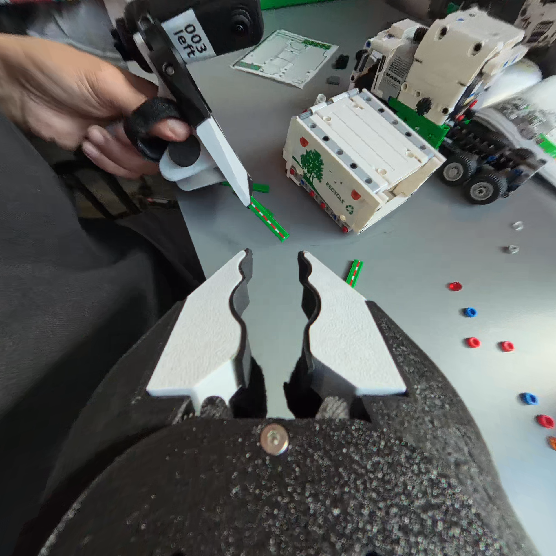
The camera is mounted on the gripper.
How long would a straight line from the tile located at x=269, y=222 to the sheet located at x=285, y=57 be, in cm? Just about 33.3 cm.
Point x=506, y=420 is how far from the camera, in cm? Around 15.8 cm.
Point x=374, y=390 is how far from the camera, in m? About 0.063 m from the camera.
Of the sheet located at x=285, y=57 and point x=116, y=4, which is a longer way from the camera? Point x=116, y=4 is farther.
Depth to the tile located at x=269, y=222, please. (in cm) Estimated at 20.0 cm.
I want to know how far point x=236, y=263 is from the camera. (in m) Estimated at 0.118 m.
